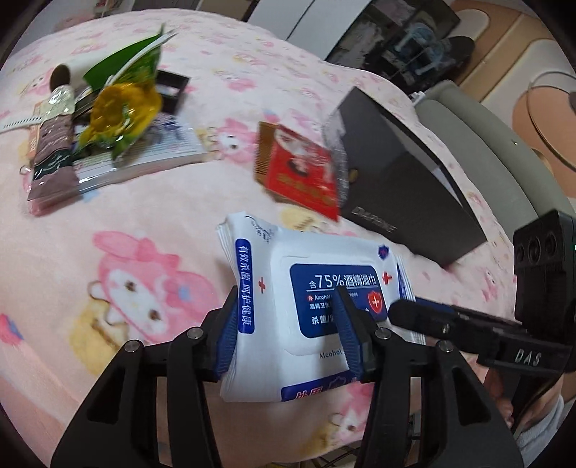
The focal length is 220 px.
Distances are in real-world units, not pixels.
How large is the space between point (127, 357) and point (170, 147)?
0.583 ft

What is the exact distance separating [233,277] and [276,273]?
1.64 inches

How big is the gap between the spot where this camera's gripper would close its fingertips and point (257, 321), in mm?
36

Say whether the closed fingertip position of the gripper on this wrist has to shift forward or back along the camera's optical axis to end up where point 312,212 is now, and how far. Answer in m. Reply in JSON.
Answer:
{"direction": "forward", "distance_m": 0.088}

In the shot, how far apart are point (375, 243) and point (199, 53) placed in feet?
1.643

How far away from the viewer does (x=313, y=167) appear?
26.2 cm

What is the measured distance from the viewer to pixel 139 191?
0.456 ft

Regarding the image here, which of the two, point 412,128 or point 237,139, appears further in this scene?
point 412,128

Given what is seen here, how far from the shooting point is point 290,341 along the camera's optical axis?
10.3 centimetres

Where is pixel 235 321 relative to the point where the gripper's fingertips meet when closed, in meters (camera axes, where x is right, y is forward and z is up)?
(-0.022, -0.040, -0.003)

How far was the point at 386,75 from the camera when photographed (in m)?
1.557

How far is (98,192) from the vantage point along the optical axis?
0.118m

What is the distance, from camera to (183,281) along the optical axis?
124mm

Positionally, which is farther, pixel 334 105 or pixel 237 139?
pixel 334 105

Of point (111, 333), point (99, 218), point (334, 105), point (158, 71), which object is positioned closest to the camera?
point (111, 333)

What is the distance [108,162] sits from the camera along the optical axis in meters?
0.128

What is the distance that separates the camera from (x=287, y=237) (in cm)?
13.2

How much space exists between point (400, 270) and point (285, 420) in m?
0.141

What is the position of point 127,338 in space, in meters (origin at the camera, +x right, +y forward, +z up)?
(-0.083, 0.084, -0.054)

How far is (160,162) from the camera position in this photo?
0.159 m

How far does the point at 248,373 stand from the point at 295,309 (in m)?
0.041

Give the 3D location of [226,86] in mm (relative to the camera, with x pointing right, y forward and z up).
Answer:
(-94, 282, 233)

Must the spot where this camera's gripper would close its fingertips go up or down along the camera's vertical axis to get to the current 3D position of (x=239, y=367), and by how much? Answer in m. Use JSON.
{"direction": "down", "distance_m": 0.025}

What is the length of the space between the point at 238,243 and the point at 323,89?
637 millimetres

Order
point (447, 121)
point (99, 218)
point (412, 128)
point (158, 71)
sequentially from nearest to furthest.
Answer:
point (99, 218), point (158, 71), point (412, 128), point (447, 121)

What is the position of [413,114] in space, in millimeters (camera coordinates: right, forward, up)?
(748, 1009, 709)
